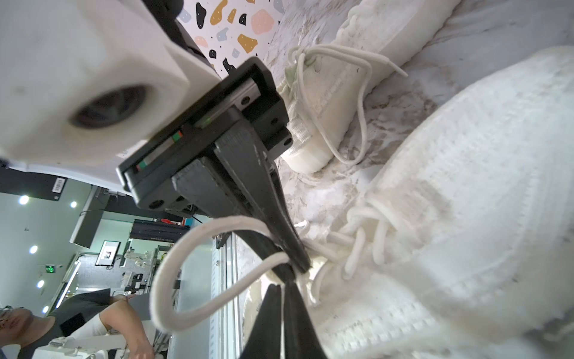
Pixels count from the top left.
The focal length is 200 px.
what sideways move puts the gripper in line with the shoe at [331, 74]?
For the shoe at [331, 74]: 4.1 cm right.

To point my fingers straight at the shoe at [331, 74], up or down in my image?
Looks like up.

